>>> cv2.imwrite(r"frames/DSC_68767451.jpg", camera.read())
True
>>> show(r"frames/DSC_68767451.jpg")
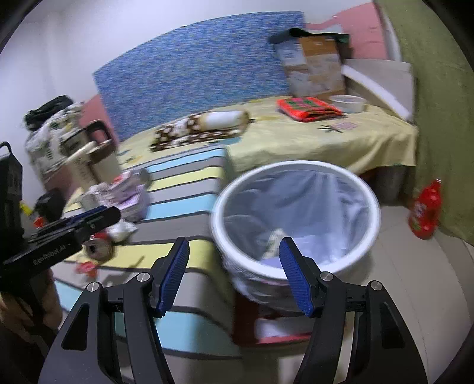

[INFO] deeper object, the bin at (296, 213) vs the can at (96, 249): bin
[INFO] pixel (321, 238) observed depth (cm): 33.0
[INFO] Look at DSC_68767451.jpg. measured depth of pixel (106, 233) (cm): 25.2
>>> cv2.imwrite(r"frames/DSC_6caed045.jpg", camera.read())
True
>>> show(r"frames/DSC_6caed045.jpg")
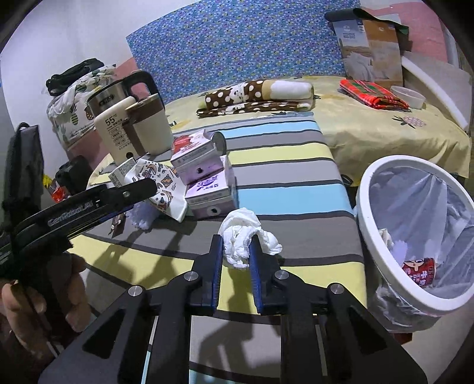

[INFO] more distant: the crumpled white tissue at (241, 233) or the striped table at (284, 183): striped table
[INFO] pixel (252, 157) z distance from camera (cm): 28.3
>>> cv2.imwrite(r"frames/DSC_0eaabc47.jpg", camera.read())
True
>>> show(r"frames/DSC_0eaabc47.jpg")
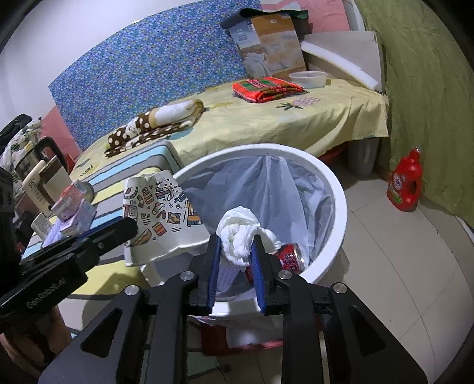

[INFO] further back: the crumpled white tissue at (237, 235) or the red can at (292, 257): red can
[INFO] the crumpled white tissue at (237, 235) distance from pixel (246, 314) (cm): 5.8
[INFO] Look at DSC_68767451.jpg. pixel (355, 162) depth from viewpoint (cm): 57.6
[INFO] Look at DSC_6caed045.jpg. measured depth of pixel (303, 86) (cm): 55.1
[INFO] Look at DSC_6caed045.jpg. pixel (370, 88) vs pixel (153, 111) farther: pixel (370, 88)
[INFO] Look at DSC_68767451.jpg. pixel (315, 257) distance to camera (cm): 32.3
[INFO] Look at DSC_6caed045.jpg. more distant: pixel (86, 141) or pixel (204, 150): pixel (86, 141)
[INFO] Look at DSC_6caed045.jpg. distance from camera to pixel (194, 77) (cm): 121.6
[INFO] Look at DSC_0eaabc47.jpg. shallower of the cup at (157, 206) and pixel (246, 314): pixel (246, 314)
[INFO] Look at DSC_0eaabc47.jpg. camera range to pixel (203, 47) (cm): 104.4
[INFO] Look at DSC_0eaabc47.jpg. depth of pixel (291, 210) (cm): 27.6
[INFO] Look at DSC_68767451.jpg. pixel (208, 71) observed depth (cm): 121.4
